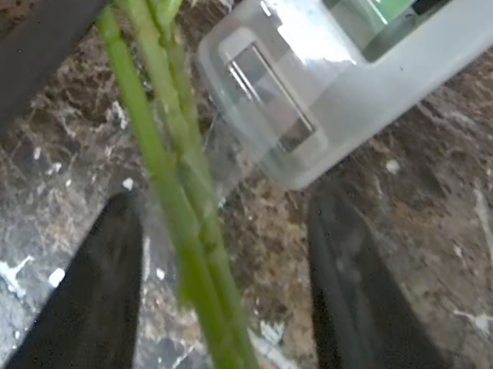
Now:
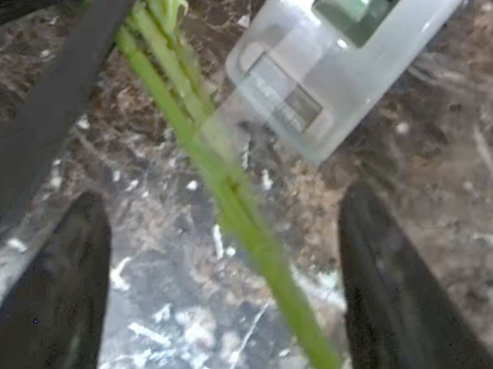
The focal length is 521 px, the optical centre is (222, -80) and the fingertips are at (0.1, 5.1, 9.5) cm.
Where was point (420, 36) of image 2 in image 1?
[452, 63]
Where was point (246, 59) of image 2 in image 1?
[227, 48]
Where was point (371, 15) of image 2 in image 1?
[392, 26]
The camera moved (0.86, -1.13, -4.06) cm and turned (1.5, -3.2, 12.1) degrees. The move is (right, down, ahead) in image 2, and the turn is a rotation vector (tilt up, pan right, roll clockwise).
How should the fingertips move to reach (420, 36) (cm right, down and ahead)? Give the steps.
Same point in image 1: (452, 63)
Lens distortion: small
Corrected for the turn = (452, 63) rotated by (-1.5, 3.2, -12.1) degrees = (517, 25)
Disparity in x = 517 − 420 = 97 px
Pixels from centre = 517 − 222 = 295 px
Depth = (focal length × move right − pixels from centre × move ahead) / disparity = (521 × 0.86 − 295 × (-4.06)) / 97 = (448.06 − (-1197.7)) / 97 = 1645.76 / 97 = 17.0 cm
Right of the camera ≈ 6.5 cm
Down from the camera ≈ 3.6 cm
From the fingertips = (right, down, depth) − fingertips = (6.5, 3.6, 17.0) − (0.1, 5.1, 9.5) = (6.4, -1.5, 7.5) cm
Between the fingers? no
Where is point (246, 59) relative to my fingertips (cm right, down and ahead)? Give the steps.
Same point in image 1: (227, 48)
Lens distortion: small
Corrected for the turn = (227, 48) rotated by (-1.5, 3.2, -12.1) degrees = (285, 56)
Disparity in x = 285 − 246 = 39 px
Pixels from centre = 285 − 222 = 63 px
Depth = (focal length × move right − pixels from centre × move ahead) / disparity = (521 × 0.86 − 63 × (-4.06)) / 39 = (448.06 − (-255.78)) / 39 = 703.84 / 39 = 18.0 cm
Right of the camera ≈ 0.8 cm
Down from the camera ≈ 4.5 cm
From the fingertips = (right, down, depth) − fingertips = (0.8, 4.5, 18.0) − (0.1, 5.1, 9.5) = (0.7, -0.6, 8.5) cm
Between the fingers? no
